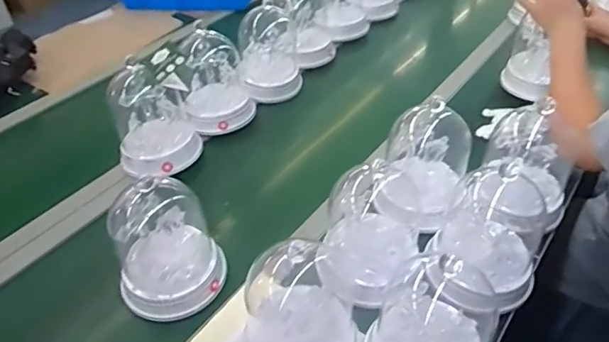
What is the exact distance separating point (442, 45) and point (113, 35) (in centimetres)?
114.9

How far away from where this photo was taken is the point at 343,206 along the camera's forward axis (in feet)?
2.203

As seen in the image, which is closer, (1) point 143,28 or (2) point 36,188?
(2) point 36,188

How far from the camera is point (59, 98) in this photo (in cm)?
117.6

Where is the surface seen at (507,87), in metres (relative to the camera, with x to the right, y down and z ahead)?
(0.450, -0.185, 1.105)

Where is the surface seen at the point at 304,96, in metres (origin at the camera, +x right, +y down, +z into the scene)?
(-0.001, -0.177, 1.178)

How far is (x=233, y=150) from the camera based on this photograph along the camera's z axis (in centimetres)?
109.2

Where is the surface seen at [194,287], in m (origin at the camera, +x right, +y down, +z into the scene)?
(-0.155, 0.165, 0.703)

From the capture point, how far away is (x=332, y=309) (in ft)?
1.997

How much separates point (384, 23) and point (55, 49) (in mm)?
917

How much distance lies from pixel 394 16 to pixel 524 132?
2.562ft

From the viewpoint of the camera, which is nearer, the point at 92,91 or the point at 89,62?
the point at 92,91

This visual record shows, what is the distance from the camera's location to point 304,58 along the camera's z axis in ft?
3.798

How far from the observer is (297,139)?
124.1 cm

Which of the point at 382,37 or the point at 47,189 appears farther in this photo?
the point at 382,37

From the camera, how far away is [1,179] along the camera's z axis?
110.3 centimetres

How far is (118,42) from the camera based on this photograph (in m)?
1.427

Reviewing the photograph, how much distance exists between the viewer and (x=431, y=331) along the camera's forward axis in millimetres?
598

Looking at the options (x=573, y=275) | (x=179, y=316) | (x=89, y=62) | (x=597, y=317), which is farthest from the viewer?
(x=89, y=62)

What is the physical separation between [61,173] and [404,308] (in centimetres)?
94.4

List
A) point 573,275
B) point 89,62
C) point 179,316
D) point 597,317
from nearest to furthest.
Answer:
point 179,316 → point 573,275 → point 597,317 → point 89,62

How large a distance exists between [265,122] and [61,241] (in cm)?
49.4

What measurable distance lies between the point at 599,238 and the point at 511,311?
1.416 ft
